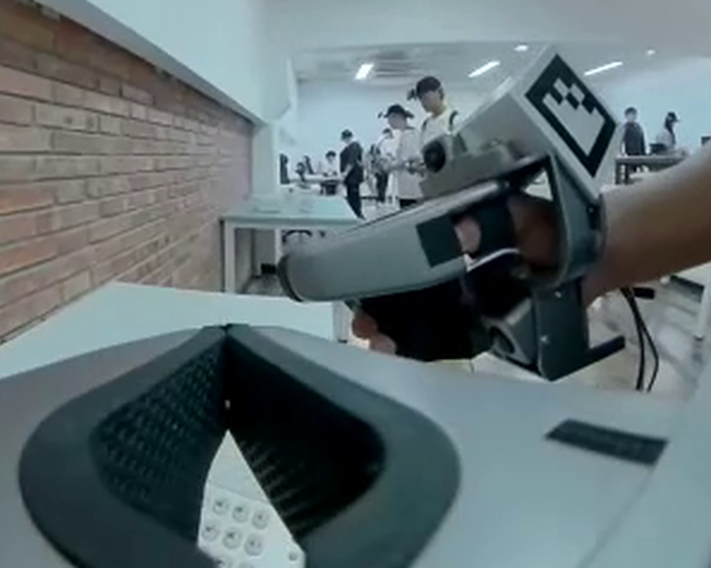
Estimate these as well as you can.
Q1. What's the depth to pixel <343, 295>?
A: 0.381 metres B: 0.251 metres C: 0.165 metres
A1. C

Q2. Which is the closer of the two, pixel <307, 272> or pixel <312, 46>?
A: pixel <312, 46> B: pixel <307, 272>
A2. B

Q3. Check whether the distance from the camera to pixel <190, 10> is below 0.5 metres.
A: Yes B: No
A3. B

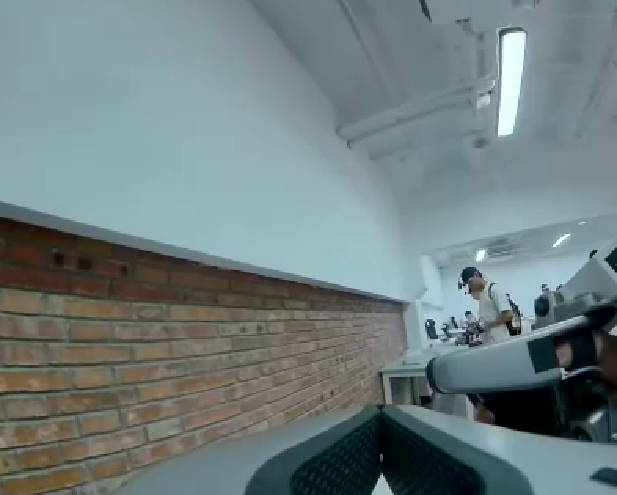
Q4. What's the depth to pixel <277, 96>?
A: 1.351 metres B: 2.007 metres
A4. A

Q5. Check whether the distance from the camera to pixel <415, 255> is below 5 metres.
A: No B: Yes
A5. B

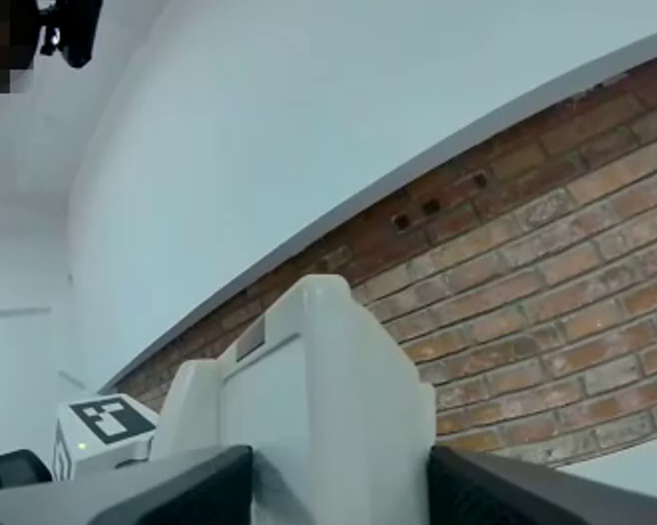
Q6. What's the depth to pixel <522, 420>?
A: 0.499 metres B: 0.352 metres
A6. A

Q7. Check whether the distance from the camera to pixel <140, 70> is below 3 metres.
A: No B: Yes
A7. B

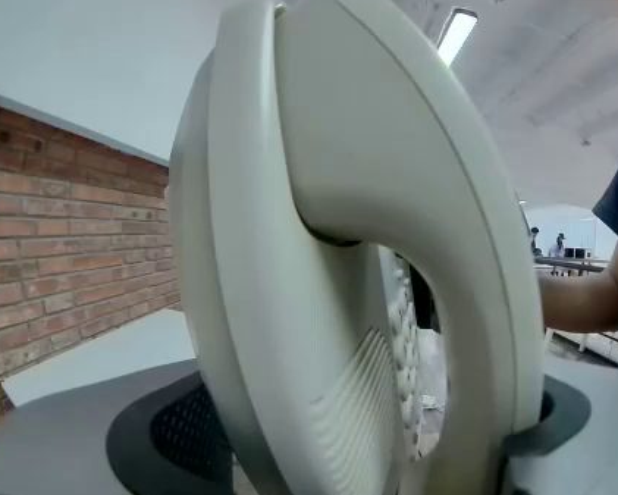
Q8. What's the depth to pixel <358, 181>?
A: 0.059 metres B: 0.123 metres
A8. A

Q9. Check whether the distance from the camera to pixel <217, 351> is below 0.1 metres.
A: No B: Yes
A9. B

